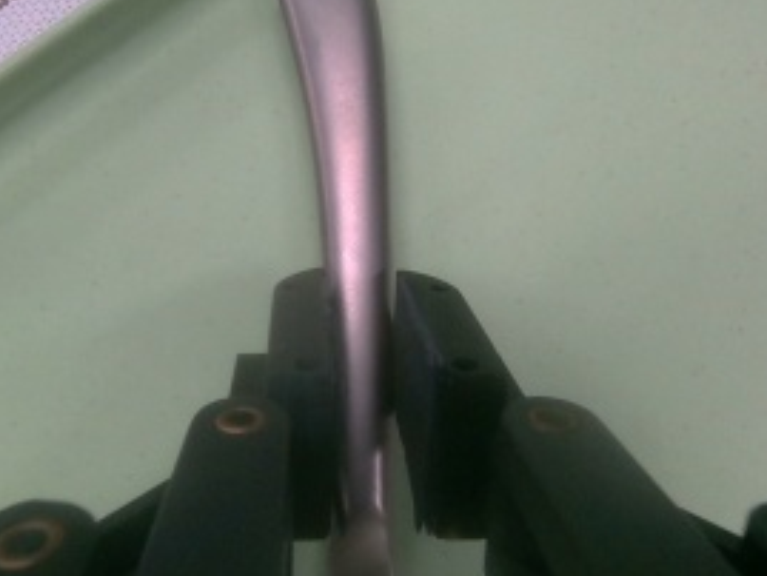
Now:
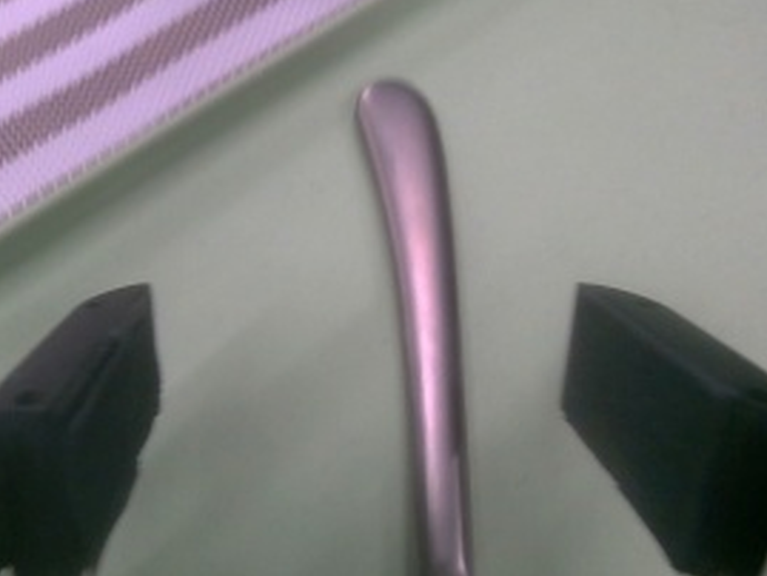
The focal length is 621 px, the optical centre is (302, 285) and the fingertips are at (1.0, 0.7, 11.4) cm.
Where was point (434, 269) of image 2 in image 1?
[363, 176]
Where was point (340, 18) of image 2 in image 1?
out of view
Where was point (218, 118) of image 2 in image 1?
[118, 17]
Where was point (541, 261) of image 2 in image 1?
[489, 178]
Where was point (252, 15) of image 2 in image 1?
out of view
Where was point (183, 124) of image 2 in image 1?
[77, 27]
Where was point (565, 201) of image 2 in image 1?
[522, 106]
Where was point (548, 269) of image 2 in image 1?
[499, 192]
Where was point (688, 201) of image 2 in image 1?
[665, 105]
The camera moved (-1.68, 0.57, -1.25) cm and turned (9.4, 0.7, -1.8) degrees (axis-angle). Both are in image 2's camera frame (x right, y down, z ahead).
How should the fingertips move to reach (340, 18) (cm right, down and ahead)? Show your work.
Same point in image 1: out of view, so can't triangulate
Depth ≈ 14.8 cm
Right of the camera = (x - centre x) * depth / focal length = (340 - 302) * 14.8 / 621 = 0.9 cm
Down from the camera = (y - centre y) * depth / focal length = (18 - 285) * 14.8 / 621 = -6.4 cm
From the fingertips = (right, down, depth) - fingertips = (0.9, -6.4, 14.8) - (1.0, 0.7, 11.4) = (-0.1, -7.1, 3.4) cm
Between the fingers? no
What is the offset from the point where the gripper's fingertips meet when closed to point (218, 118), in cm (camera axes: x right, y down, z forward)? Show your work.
Same point in image 1: (118, 17)
Lens distortion: small
With the camera's turn undone = (118, 17) rotated by (-9.4, -0.7, 1.8) degrees = (127, 125)
Shift in x = 127 - 218 = -91 px
Pixels from centre = 127 - 302 = -175 px
Depth = (focal length * move right - pixels from centre * move ahead) / shift = (621 * (-1.68) - (-175) * (-1.25)) / (-91) = (-1043.28 - 218.75) / (-91) = -1262.03 / (-91) = 13.9 cm
Right of the camera = (x - centre x) * depth / focal length = (218 - 302) * 13.9 / 621 = -1.9 cm
Down from the camera = (y - centre y) * depth / focal length = (118 - 285) * 13.9 / 621 = -3.7 cm
From the fingertips = (right, down, depth) - fingertips = (-1.9, -3.7, 13.9) - (1.0, 0.7, 11.4) = (-2.9, -4.4, 2.5) cm
Between the fingers? no
